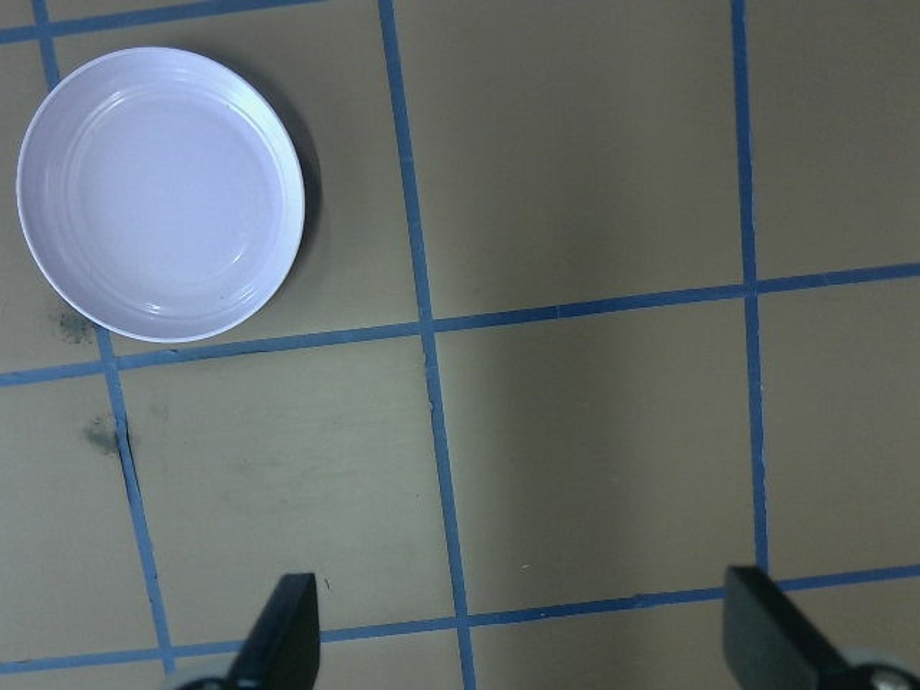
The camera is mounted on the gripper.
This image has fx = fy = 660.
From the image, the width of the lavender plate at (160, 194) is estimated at 7.8 in.
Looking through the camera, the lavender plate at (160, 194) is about 18.8 in away.
